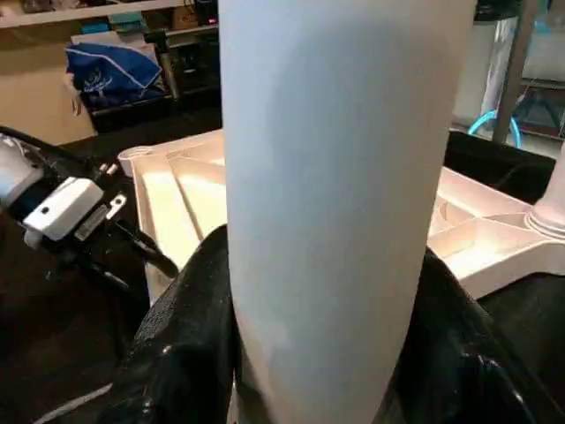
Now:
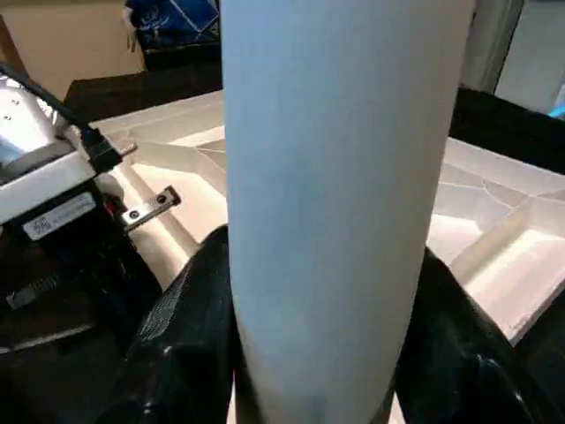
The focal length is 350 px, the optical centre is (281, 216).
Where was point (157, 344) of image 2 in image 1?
on the gripper
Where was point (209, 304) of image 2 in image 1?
on the gripper
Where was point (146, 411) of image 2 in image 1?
on the gripper
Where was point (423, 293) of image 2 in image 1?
on the gripper
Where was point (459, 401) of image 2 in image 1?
on the gripper
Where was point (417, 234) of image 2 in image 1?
on the gripper
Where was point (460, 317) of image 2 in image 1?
on the gripper
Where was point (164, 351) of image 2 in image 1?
on the gripper
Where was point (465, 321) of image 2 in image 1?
on the gripper
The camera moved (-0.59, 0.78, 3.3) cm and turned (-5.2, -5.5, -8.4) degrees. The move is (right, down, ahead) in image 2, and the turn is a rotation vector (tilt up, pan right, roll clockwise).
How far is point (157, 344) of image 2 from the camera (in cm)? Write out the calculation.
Match in image 1: it moves with the camera, so can't triangulate
Depth by eye ≈ 5.4 cm
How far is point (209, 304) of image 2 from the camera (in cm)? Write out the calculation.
Match in image 1: it moves with the camera, so can't triangulate
Depth by eye ≈ 6.3 cm
